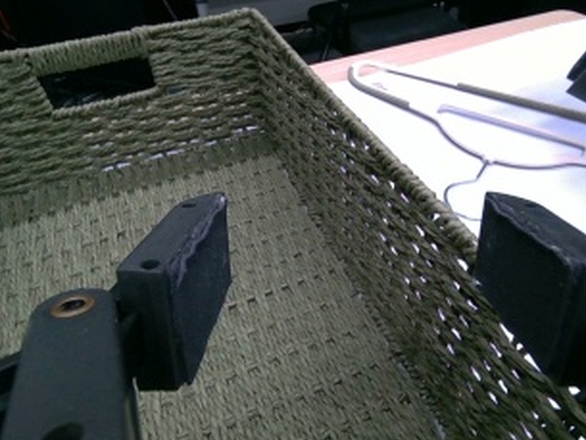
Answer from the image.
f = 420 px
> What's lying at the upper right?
A clothes hanger
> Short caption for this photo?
Gripper straddling a woven basket's side
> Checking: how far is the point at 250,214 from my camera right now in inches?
Approx. 13.4 inches.
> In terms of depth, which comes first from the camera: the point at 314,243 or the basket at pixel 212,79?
The point at 314,243.
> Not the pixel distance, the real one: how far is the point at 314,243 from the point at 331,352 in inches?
Approx. 3.5 inches.
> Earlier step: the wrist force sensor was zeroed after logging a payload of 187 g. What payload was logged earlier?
The logged payload was 187 g.
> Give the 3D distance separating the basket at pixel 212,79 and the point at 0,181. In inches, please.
Approx. 7.6 inches.
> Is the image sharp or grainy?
It's somewhat grainy and soft, though the main shapes are clear.
